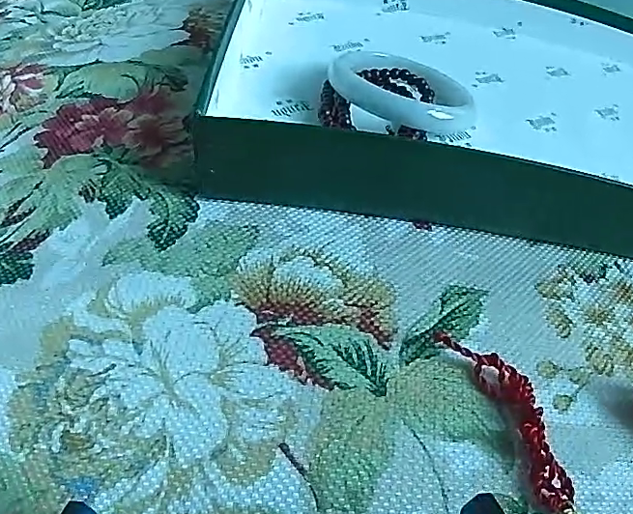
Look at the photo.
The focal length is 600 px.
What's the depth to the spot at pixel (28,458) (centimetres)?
13.8 centimetres
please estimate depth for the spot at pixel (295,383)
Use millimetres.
164 millimetres
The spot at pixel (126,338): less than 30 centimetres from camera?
Yes
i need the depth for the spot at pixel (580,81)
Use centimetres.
32.5 centimetres
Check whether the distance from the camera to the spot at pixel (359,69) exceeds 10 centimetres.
Yes
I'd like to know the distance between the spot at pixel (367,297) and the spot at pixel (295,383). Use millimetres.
41 millimetres
